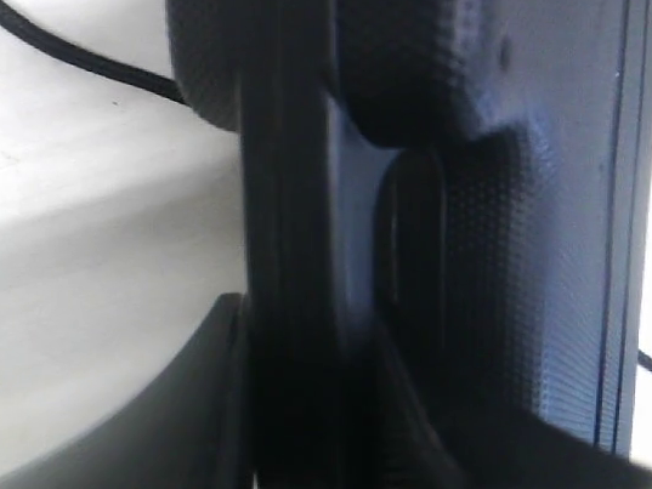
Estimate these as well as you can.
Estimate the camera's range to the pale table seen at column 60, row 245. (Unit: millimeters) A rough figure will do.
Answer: Approximately 218 mm.
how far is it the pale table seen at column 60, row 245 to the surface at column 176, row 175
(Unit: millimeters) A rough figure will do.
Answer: Close to 49 mm.
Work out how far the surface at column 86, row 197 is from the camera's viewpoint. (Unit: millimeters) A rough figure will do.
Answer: The depth is 217 mm.
